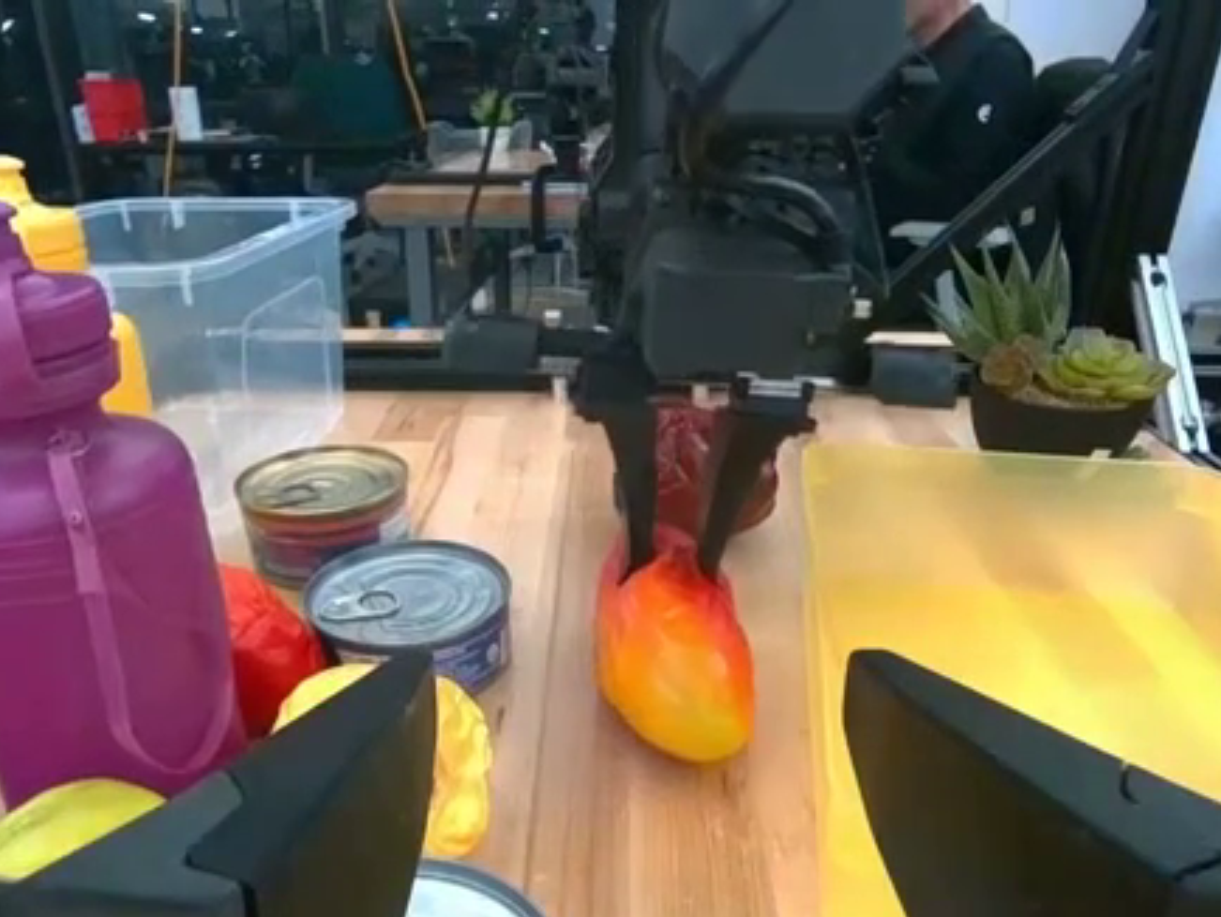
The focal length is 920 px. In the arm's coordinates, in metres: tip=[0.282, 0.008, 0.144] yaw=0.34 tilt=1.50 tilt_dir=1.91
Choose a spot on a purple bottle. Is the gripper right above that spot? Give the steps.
Purple bottle: at (46, 535)
Going straight down, the gripper lands: below the image
Gap right in the image ≈ -0.137 m
Gap up in the image ≈ 0.102 m
Image right, in the arm's axes = (cos(yaw), sin(yaw)) = (cos(0.34), sin(0.34)) = (0.943, 0.333)
Image up, in the arm's axes = (-sin(yaw), cos(yaw)) = (-0.333, 0.943)
Move = gap right × image right + gap up × image up = -0.137 × (0.943, 0.333) + 0.102 × (-0.333, 0.943) = (-0.163, 0.051) m
Target = tip + move = (0.282, 0.008) + (-0.163, 0.051) = (0.119, 0.059) m
Distance to move = √((-0.163)² + 0.051²) = 0.171 m
Lined up (within 0.02 m)? 0.171 ≥ 0.02, so no
